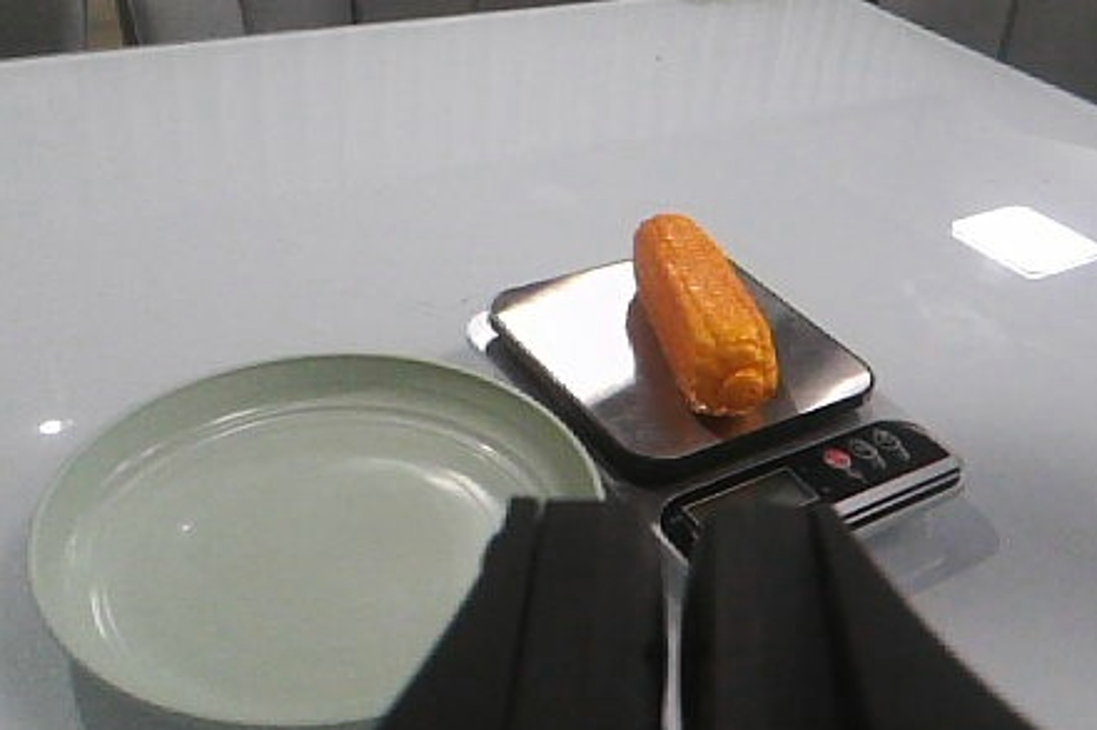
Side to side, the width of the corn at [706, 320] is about 0.043 metres.
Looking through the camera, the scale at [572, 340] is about 0.539 metres away.
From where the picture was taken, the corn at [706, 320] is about 0.497 metres away.
